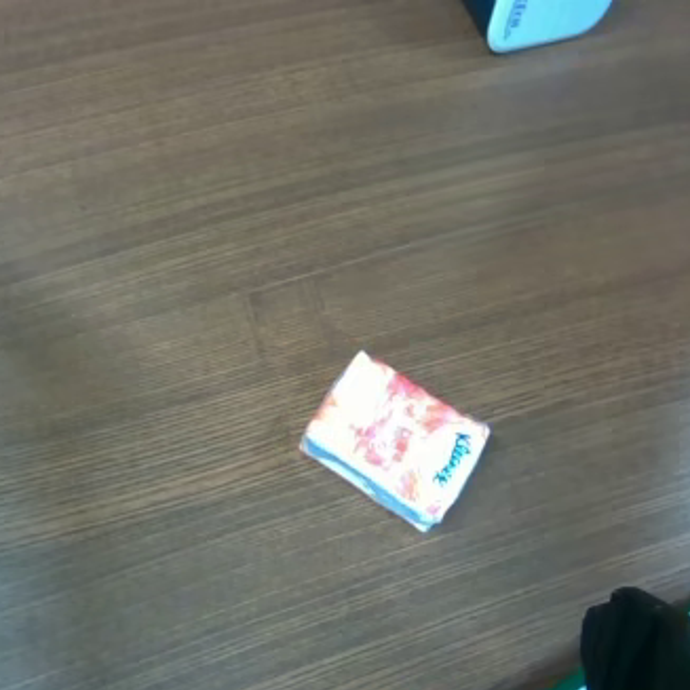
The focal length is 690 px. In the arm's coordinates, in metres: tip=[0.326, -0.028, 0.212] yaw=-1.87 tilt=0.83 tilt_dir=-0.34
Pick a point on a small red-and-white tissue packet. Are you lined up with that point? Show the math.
Small red-and-white tissue packet: pixel (389, 435)
Where the gripper would land, going straight down: (249, 640)
Gap right in the image ~ 0.061 m
Gap up in the image ~ 0.089 m
Image right, in the arm's axes = (cos(yaw), sin(yaw)) = (cos(-1.87), sin(-1.87)) = (-0.295, -0.956)
Image up, in the arm's axes = (-sin(yaw), cos(yaw)) = (0.956, -0.295)
Move = gap right * image right + gap up * image up = 0.061 * (-0.295, -0.956) + 0.089 * (0.956, -0.295) = (0.067, -0.085) m
New position = tip + move = (0.326, -0.028) + (0.067, -0.085) = (0.393, -0.113) m
Length of the move = sqrt(0.067**2 + (-0.085)**2) = 0.108 m
Lined up (within 0.02 m)? 0.108 >= 0.02, so no
